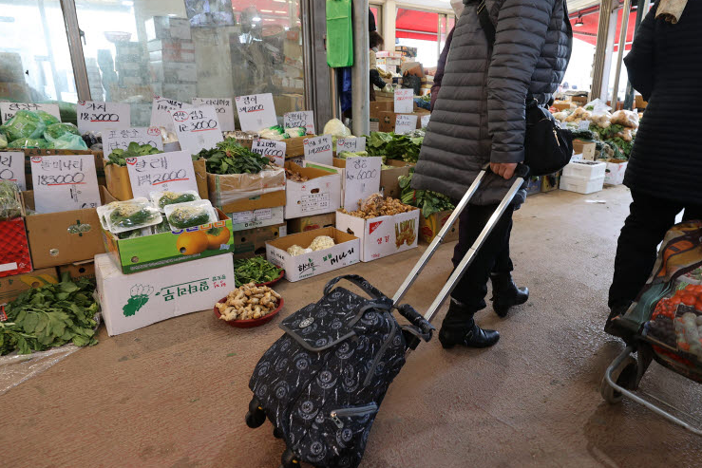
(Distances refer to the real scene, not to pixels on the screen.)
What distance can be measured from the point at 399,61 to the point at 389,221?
18.0 feet

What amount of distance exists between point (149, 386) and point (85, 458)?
1.25 feet

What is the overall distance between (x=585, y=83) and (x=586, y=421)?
12411mm

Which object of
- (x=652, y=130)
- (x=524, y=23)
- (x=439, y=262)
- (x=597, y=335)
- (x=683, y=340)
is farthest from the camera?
(x=439, y=262)

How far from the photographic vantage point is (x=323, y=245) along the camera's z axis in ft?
10.3

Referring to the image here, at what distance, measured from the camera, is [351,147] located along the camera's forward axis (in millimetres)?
4022

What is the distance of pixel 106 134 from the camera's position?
2.98m

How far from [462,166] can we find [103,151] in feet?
8.39

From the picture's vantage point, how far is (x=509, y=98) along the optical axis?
1.58 m

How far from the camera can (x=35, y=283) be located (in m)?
2.49

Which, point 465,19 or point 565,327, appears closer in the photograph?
point 465,19

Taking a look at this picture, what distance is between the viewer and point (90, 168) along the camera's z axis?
2.74 metres

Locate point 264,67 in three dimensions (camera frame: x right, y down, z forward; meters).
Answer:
(-0.90, -1.78, 4.65)

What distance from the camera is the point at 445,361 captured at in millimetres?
2094

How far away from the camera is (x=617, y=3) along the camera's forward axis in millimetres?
8633

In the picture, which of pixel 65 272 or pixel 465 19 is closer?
pixel 465 19

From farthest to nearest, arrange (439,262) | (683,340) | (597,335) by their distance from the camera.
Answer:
(439,262)
(597,335)
(683,340)

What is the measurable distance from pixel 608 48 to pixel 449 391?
973 cm

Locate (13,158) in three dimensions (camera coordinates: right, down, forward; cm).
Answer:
(-200, -46, 272)

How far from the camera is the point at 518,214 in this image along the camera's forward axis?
451cm

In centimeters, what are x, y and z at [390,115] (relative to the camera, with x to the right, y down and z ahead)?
(52, -150, 539)

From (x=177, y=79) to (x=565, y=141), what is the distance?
3.65m
